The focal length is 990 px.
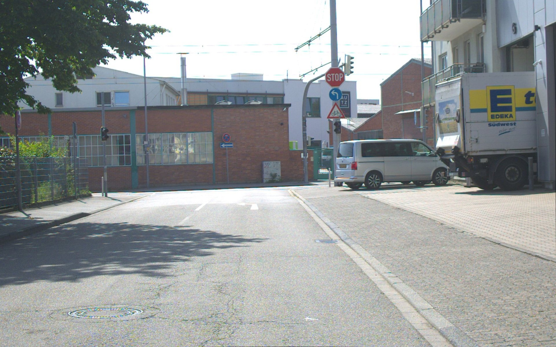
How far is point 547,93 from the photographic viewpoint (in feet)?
98.1

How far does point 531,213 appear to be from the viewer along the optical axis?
20353 millimetres

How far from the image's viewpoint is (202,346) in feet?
26.1

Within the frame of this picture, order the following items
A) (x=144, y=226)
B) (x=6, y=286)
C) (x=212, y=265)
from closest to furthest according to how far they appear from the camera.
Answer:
(x=6, y=286) < (x=212, y=265) < (x=144, y=226)

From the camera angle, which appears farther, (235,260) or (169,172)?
(169,172)

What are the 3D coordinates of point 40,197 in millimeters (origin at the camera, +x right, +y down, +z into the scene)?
(-7582, 869, 31858)

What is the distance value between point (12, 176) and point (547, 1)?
16756 millimetres

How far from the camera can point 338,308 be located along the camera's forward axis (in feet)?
32.6

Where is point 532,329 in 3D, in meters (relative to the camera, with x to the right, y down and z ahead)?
(2.11, 1.30, 8.16)

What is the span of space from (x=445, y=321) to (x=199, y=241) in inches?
373

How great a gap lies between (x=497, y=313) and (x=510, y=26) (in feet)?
86.6

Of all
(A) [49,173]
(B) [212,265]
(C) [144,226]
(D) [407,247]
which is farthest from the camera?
(A) [49,173]

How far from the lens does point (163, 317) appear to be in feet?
30.4

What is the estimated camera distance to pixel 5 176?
2743cm

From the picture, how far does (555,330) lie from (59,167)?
2831 cm

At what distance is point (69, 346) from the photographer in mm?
7940

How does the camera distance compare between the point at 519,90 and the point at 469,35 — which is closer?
the point at 519,90

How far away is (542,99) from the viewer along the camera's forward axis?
30.2 m

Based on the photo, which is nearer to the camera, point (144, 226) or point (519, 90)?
point (144, 226)

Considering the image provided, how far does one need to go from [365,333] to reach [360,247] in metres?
7.99

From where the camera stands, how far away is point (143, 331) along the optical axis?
8593 millimetres

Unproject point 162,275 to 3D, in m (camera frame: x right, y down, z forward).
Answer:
(-1.45, 1.34, 12.67)

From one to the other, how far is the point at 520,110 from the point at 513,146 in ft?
3.64
